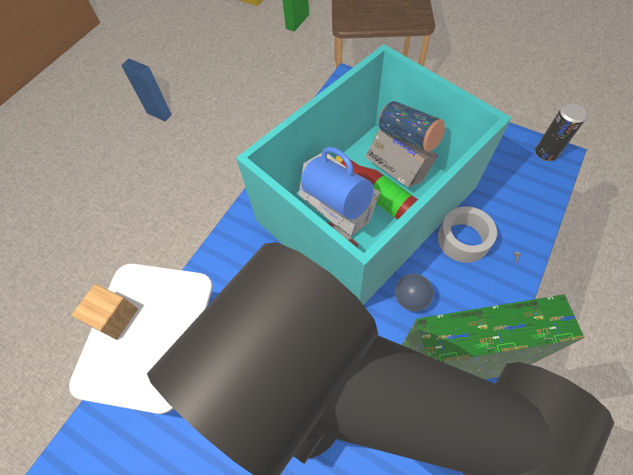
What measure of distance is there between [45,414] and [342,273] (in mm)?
1446

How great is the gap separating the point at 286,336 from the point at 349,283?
0.530 m

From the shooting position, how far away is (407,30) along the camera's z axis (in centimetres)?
177.8

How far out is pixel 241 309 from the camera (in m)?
0.233

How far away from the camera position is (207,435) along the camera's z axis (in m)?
0.203

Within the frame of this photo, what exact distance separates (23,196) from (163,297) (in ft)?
6.057

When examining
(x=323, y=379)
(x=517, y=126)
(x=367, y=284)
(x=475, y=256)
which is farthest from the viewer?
(x=517, y=126)

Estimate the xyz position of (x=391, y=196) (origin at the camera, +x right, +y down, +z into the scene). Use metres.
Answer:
(0.157, -0.084, 0.877)

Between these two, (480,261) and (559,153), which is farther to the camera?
(559,153)

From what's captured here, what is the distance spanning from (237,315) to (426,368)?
14.4cm

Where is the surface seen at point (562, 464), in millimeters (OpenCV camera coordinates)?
(194, 179, 331)

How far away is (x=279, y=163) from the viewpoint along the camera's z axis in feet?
2.716

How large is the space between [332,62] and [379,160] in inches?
65.31

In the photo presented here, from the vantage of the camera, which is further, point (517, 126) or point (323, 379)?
point (517, 126)

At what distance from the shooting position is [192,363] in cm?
22.1

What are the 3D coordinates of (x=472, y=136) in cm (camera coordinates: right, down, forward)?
(31.1, -20.1, 83.5)

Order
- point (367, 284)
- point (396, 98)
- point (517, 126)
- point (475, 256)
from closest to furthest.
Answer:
point (367, 284) < point (475, 256) < point (396, 98) < point (517, 126)

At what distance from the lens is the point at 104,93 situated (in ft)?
7.627

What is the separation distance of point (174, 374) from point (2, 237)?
7.116 ft

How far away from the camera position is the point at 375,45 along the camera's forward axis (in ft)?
7.951

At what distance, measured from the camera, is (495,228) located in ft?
2.777

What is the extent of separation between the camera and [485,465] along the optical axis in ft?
1.026

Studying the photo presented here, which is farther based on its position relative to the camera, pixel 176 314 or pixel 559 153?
pixel 559 153
